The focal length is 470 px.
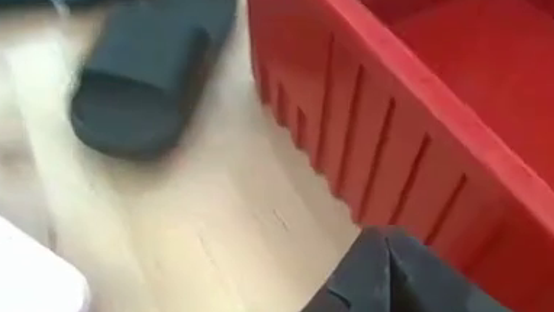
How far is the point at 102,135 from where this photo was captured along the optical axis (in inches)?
16.32

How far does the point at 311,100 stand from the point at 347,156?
2.11 inches

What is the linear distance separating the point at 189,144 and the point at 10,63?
200mm

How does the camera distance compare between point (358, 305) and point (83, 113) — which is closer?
point (358, 305)

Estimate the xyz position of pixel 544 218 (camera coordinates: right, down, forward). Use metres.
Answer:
(0.112, 0.026, 0.181)

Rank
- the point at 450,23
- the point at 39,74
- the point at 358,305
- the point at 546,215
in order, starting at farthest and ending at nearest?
the point at 450,23, the point at 39,74, the point at 546,215, the point at 358,305

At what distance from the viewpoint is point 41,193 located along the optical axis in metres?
0.412

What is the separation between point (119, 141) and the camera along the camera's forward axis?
1.351 ft

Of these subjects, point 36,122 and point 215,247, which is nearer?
point 215,247

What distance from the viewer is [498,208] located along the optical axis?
20.5 cm

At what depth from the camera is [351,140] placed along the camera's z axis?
13.70 inches

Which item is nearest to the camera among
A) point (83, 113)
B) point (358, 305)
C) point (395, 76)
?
point (358, 305)

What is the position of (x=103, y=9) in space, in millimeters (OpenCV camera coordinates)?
(-190, -163, 564)

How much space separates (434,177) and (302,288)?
0.155 m

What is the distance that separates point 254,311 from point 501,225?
0.202m

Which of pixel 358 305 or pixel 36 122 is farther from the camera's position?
pixel 36 122

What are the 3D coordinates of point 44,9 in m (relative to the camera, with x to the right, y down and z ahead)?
(-0.248, -0.158, 0.556)

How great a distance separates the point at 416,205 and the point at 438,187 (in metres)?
0.035

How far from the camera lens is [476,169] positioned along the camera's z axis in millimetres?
205

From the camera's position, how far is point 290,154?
0.450 meters

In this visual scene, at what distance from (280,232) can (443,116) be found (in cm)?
21.5

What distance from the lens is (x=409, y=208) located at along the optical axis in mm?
310

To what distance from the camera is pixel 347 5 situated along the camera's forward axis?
0.853 feet
